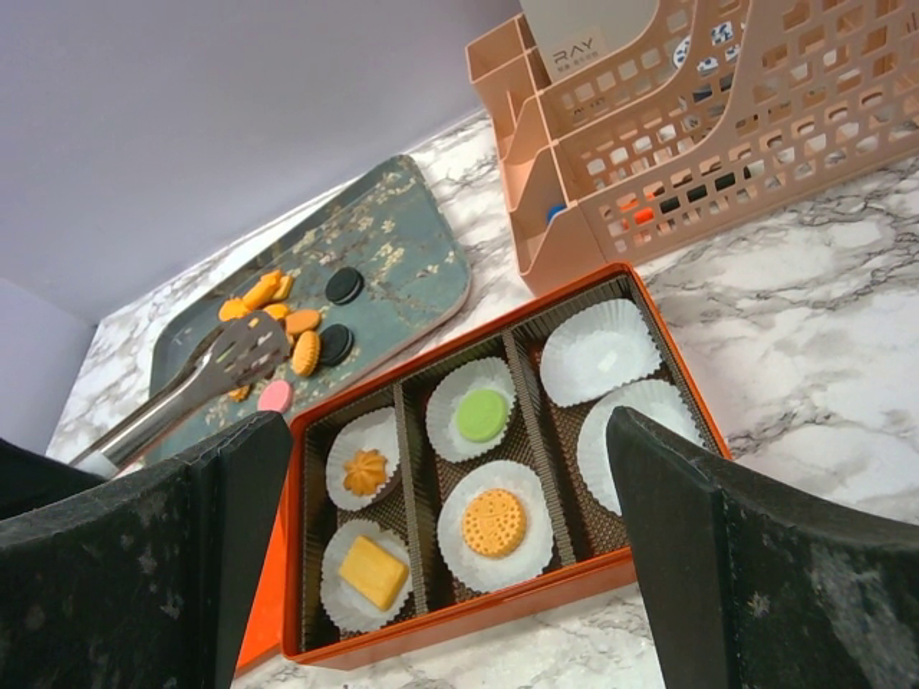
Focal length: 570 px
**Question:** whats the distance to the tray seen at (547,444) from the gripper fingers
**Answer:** That's about 0.250 meters.

